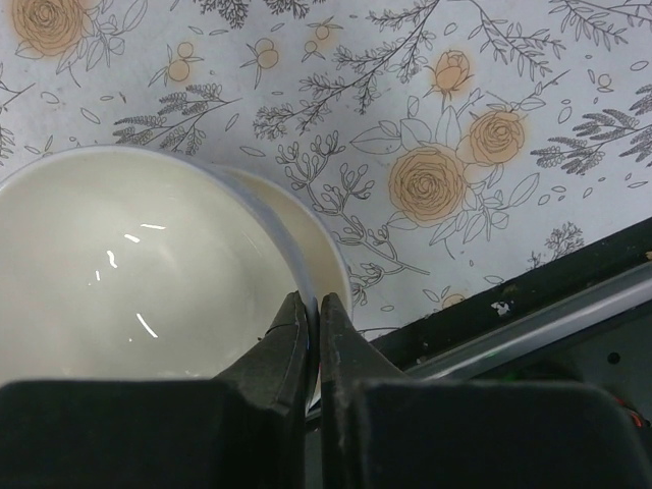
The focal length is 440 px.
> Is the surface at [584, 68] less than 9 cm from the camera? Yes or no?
No.
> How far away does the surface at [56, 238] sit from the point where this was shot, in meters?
Approx. 0.144 m.
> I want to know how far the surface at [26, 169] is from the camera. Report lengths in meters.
Approx. 0.125 m.
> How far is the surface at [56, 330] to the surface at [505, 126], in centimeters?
Approx. 21.6 cm.
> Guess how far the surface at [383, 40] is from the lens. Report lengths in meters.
Approx. 0.220 m.
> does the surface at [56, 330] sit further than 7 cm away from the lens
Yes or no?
Yes.
